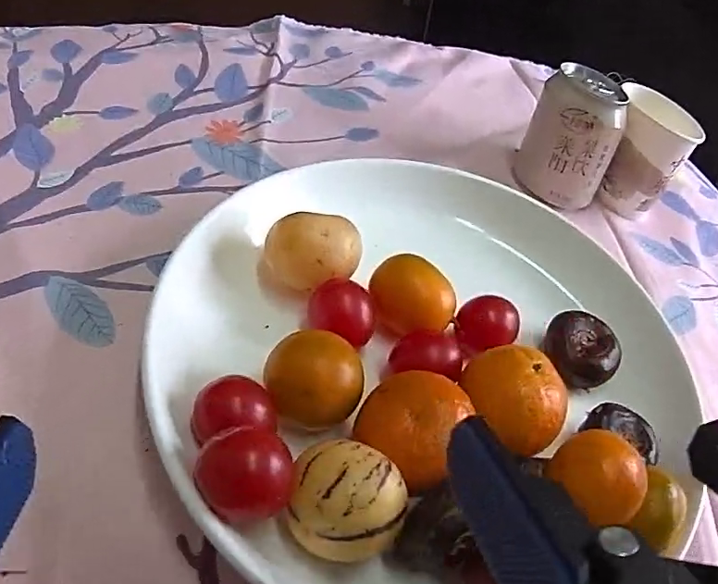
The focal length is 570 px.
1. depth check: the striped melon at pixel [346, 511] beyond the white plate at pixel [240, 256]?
No.
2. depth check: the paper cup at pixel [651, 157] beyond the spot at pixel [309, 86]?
No.
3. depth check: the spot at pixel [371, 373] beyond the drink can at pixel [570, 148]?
No.
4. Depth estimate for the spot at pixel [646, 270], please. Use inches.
Around 14.1 inches.
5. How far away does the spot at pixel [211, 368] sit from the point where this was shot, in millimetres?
Around 217 millimetres.
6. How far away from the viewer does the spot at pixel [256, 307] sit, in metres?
Around 0.249 metres.
